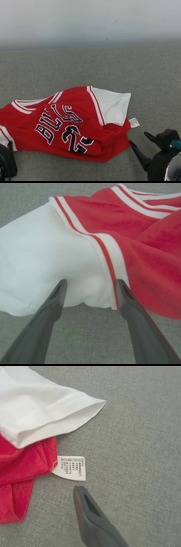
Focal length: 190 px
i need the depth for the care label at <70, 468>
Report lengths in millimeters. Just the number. 165
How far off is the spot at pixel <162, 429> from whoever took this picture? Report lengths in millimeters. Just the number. 215
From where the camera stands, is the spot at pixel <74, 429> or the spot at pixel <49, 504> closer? spot at pixel <49, 504>
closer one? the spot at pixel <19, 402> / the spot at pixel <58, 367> spot at pixel <19, 402>
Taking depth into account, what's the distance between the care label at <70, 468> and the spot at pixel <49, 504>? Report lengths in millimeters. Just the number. 36
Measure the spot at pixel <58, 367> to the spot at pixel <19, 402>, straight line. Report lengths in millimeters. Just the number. 137
